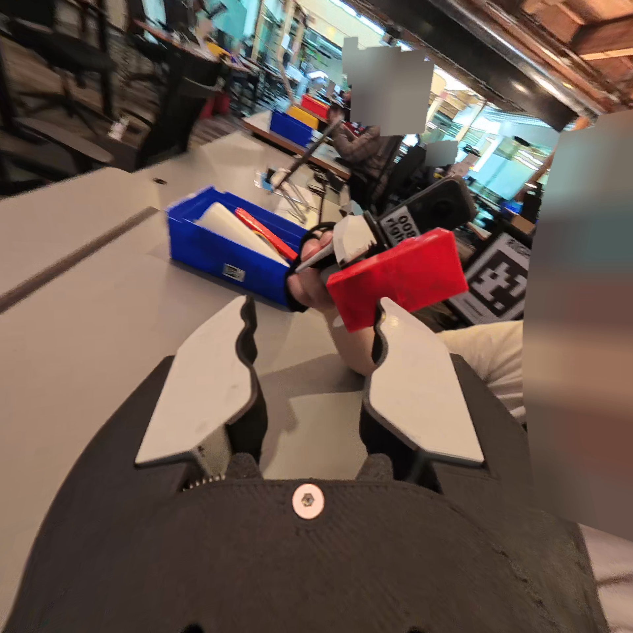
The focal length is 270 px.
the spot at pixel 169,342 to the spot at pixel 39,67 dist (m) = 4.392
the spot at pixel 141,163 to the spot at pixel 364,152 dist (m) = 1.473
the spot at pixel 467,534 to the spot at pixel 630,60 dist (m) = 7.294
depth to the spot at pixel 39,67 (m) = 2.752
